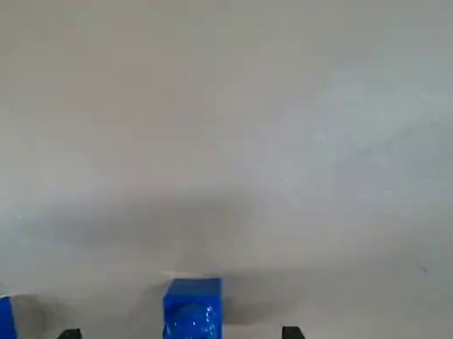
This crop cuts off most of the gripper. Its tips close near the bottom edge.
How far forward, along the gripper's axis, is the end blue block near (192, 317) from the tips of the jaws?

2.1cm.

